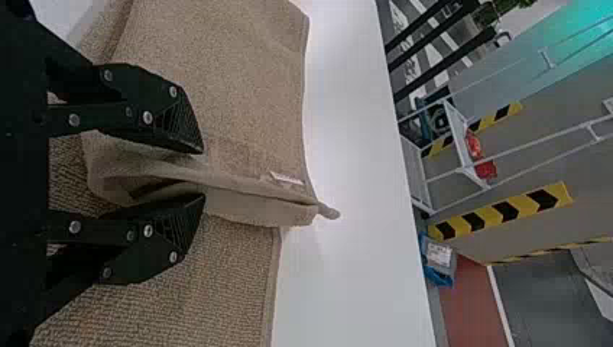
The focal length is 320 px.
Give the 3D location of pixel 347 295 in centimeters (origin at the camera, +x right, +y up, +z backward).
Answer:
(3.2, -10.7, -27.2)

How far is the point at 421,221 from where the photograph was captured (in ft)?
6.942

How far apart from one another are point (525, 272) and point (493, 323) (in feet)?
4.238

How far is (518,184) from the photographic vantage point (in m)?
1.766

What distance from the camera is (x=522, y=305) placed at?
274.1 centimetres

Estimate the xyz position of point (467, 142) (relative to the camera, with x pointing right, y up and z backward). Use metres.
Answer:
(0.940, 0.179, -1.877)

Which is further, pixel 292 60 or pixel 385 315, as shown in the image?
pixel 292 60

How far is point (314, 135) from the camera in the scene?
13.59 inches

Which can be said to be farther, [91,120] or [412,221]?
[412,221]

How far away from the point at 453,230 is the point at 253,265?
2.056 meters

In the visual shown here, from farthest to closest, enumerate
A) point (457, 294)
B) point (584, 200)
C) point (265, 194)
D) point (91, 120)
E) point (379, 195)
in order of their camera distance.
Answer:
1. point (457, 294)
2. point (584, 200)
3. point (379, 195)
4. point (265, 194)
5. point (91, 120)

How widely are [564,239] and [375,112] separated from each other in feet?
7.366

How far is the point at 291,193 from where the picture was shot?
9.91 inches

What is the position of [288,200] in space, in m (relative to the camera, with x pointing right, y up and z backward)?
(-0.018, -0.022, -0.251)

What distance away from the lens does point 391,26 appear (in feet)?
11.830

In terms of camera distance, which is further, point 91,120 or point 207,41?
point 207,41

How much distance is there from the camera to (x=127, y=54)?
0.232 meters

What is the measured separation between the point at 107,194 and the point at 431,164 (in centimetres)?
236.0

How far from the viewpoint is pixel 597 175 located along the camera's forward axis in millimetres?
1521

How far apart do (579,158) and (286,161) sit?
189.8cm

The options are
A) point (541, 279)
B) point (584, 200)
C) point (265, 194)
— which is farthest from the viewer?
point (541, 279)

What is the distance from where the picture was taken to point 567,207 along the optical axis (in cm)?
168.6

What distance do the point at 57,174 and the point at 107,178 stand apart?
0.032m
